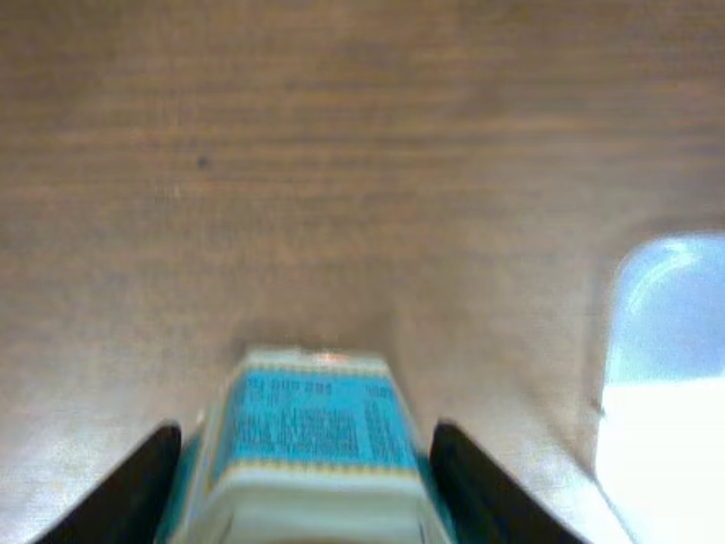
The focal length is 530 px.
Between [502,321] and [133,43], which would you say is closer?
[133,43]

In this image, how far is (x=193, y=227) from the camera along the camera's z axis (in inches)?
7.41

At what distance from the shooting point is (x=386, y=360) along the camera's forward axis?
20.9 centimetres

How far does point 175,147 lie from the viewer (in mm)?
180

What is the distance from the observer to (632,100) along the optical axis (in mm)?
186

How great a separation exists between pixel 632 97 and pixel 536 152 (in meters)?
0.035

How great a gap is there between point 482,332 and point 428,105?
0.283 feet

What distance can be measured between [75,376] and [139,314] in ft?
0.127

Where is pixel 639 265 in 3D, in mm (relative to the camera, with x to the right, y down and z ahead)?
(100, -2, 202)

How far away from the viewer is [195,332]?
19.9 centimetres

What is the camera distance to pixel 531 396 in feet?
0.706

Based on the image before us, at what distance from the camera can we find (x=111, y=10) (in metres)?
0.166

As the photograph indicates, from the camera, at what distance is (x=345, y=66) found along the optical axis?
0.177m

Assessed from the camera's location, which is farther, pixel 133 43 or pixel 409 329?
pixel 409 329

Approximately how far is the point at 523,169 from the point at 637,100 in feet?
0.140

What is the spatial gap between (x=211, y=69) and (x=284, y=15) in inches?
1.18

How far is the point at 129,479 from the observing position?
71 millimetres

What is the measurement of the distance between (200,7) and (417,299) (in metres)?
0.126

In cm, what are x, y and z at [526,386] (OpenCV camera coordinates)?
(6.3, 4.4, 21.4)

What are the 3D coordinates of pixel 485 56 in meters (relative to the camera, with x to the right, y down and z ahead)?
(0.041, -0.072, 0.179)

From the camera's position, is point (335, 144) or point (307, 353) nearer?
point (335, 144)
